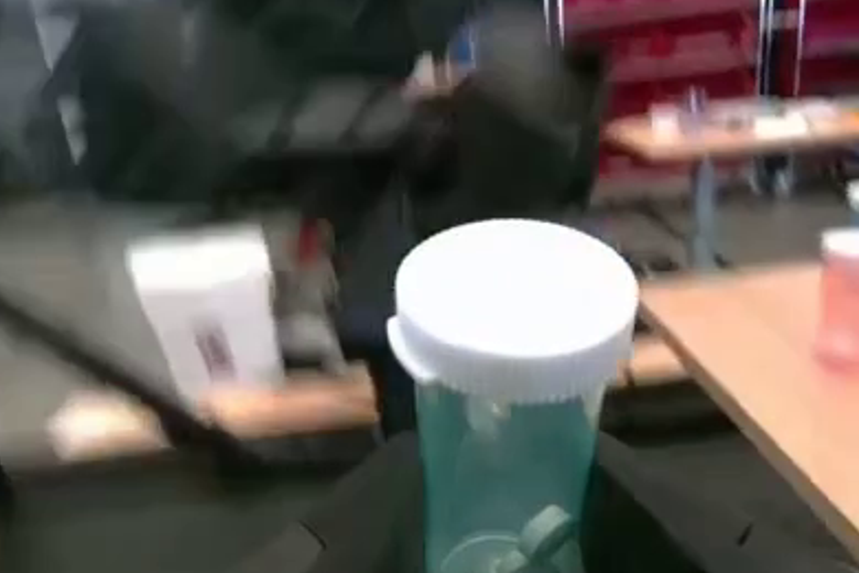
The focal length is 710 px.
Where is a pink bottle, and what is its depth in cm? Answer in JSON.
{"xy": [855, 245], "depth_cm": 33.3}
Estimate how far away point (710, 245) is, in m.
2.681
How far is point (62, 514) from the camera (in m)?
0.560
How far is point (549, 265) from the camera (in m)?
0.080
